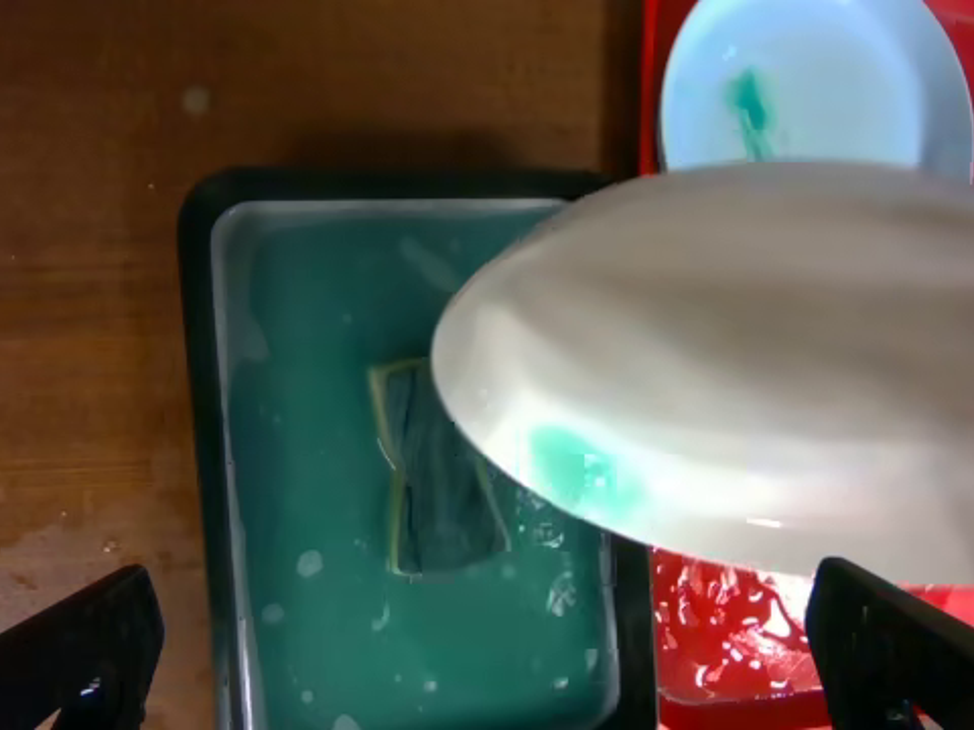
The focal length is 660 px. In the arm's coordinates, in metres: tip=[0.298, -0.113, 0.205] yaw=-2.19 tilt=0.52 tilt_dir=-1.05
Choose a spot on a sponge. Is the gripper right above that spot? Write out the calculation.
Sponge: at (437, 477)
Where the gripper would land: (379, 446)
Gap right in the image ≈ 0.025 m
Gap up in the image ≈ -0.013 m
Image right, in the arm's axes = (cos(yaw), sin(yaw)) = (cos(-2.19), sin(-2.19)) = (-0.580, -0.814)
Image up, in the arm's axes = (-sin(yaw), cos(yaw)) = (0.814, -0.580)
Move = gap right × image right + gap up × image up = 0.025 × (-0.580, -0.814) + (-0.013) × (0.814, -0.580) = (-0.025, -0.013) m
New position = tip + move = (0.298, -0.113) + (-0.025, -0.013) = (0.273, -0.126) m
Length of the move = √((-0.025)² + (-0.013)²) = 0.028 m
Lined up (within 0.02 m)? 0.028 ≥ 0.02, so no
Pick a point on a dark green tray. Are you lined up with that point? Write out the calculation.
Dark green tray: at (214, 408)
Where the gripper would land: (379, 446)
Gap right in the image ≈ -0.070 m
Gap up in the image ≈ 0.019 m
Image right, in the arm's axes = (cos(yaw), sin(yaw)) = (cos(-2.19), sin(-2.19)) = (-0.580, -0.814)
Image up, in the arm's axes = (-sin(yaw), cos(yaw)) = (0.814, -0.580)
Move = gap right × image right + gap up × image up = -0.070 × (-0.580, -0.814) + 0.019 × (0.814, -0.580) = (0.056, 0.046) m
New position = tip + move = (0.298, -0.113) + (0.056, 0.046) = (0.354, -0.067) m
Length of the move = √(0.056² + 0.046²) = 0.072 m
Lined up (within 0.02 m)? 0.072 ≥ 0.02, so no
